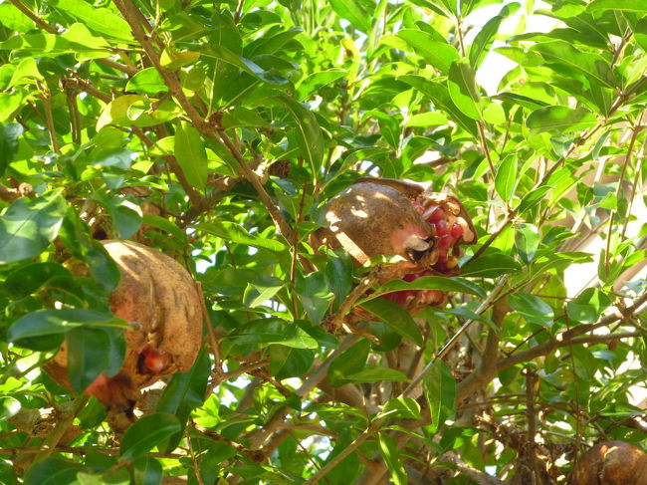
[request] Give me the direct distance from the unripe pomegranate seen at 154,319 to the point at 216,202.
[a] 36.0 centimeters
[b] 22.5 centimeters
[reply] [a] 36.0 centimeters
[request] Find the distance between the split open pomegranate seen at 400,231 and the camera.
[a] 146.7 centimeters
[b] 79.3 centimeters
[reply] [b] 79.3 centimeters
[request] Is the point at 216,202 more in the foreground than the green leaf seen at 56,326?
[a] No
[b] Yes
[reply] [a] No
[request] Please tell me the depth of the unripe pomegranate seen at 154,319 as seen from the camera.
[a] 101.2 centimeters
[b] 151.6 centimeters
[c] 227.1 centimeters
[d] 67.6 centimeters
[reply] [d] 67.6 centimeters
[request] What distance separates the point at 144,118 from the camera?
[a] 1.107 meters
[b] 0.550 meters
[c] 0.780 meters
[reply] [c] 0.780 meters
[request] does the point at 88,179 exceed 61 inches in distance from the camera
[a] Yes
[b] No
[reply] [b] No
